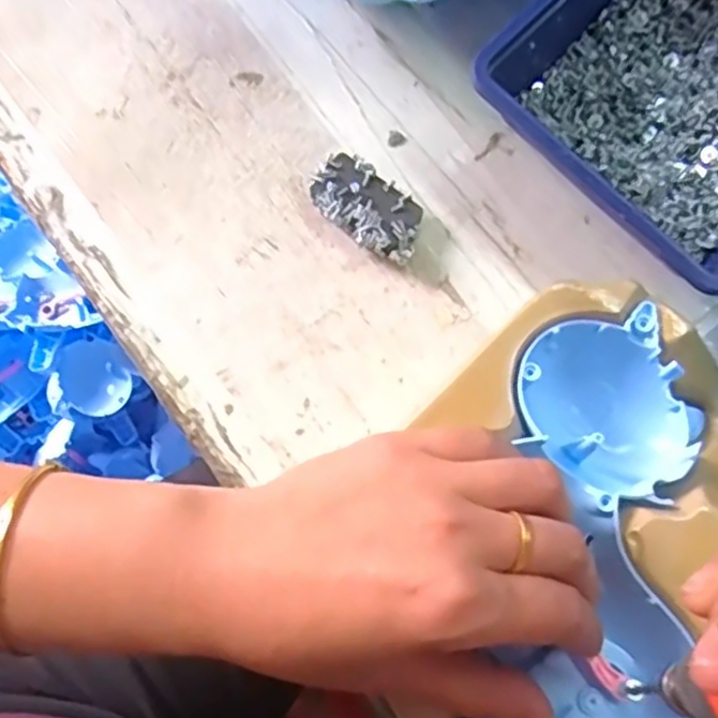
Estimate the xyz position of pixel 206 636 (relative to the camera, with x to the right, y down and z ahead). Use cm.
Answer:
(-4.6, 8.3, 22.0)

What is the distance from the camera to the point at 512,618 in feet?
0.70

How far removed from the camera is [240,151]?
361 millimetres

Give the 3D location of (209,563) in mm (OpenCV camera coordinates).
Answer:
(-46, 62, 223)

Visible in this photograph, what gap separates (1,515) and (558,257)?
25.7 centimetres

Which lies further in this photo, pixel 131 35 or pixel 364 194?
pixel 131 35

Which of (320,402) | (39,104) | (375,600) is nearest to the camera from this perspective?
(375,600)

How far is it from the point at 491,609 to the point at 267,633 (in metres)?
0.07

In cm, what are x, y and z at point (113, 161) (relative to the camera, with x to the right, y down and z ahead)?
(-11.9, -9.6, 35.4)

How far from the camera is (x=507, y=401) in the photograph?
0.28 metres

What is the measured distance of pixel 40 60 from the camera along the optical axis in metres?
0.37

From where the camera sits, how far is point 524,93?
1.111 ft

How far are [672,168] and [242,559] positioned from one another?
0.25m

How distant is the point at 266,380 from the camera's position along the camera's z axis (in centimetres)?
33.1

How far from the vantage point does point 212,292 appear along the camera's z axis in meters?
0.34

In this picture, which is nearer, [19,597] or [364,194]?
[19,597]

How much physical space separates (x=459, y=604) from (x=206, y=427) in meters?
0.15

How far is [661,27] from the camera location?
0.34 meters

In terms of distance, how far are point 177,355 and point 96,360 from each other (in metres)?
0.37

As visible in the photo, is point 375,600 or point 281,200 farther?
point 281,200

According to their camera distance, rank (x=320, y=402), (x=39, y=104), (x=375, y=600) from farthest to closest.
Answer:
(x=39, y=104) > (x=320, y=402) > (x=375, y=600)

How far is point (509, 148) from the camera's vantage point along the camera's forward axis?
14.24 inches

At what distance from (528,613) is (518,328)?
0.359ft
